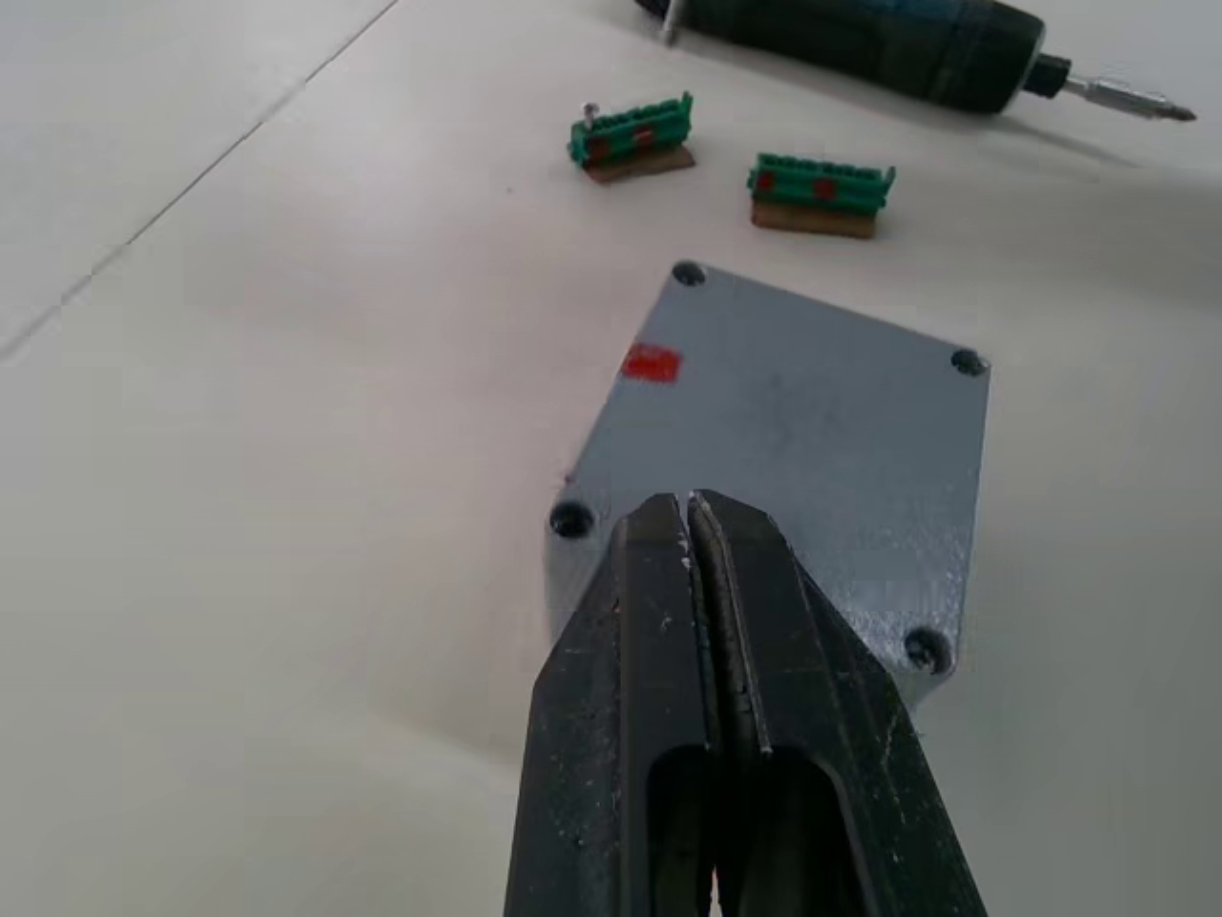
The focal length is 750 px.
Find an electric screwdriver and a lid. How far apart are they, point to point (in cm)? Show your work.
Electric screwdriver: at (860, 35), depth ≈ 28.1 cm
Lid: at (802, 430), depth ≈ 13.0 cm
Offset in the image plane ≈ 16.7 cm
Depth offset = 28.1 - 13.0 = 15.1 cm
Total distance = √(offset in the image plane² + depth offset²) = √(16.7² + 15.1²) = 22.5 cm
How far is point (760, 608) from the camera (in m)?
0.066
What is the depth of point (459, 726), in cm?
14.9
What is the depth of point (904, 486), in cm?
12.6
